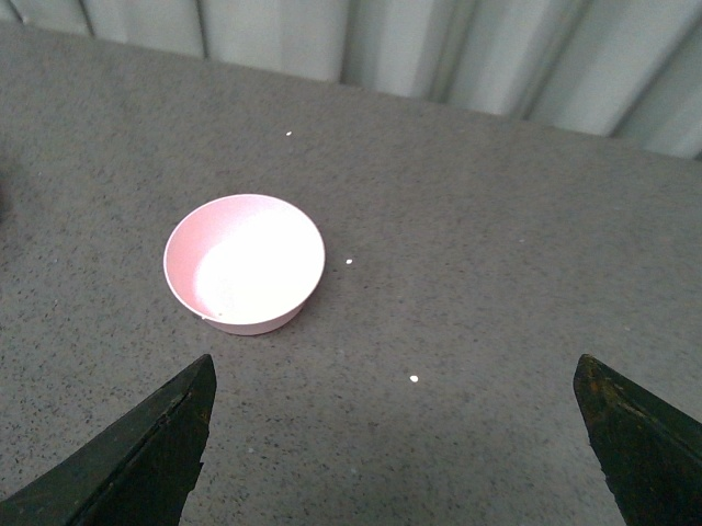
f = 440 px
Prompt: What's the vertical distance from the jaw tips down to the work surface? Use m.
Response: The drop is 0.227 metres.

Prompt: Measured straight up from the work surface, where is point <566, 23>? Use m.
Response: It's 0.099 metres up.

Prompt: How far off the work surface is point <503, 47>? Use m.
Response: Its height is 0.070 metres.

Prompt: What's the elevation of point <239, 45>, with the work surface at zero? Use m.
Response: It's 0.022 metres up.

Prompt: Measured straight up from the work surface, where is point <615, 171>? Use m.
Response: It's 0.000 metres up.

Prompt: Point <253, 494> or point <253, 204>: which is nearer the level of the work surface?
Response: It's point <253, 494>.

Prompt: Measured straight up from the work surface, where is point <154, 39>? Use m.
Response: It's 0.015 metres up.

